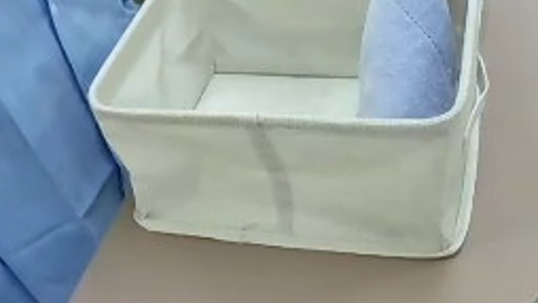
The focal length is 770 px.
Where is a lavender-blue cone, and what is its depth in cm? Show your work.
Pixel: (414, 18)
Endpoints: (369, 8), (450, 8)
Span in the image = 450 - 369 = 81 px
Physical span ≈ 6.4 cm
Depth = focal length · physical span / span in the image = 770 · 6.4 / 81 = 60.8 cm
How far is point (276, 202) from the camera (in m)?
0.577
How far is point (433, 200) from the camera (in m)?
0.529
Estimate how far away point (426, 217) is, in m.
0.541
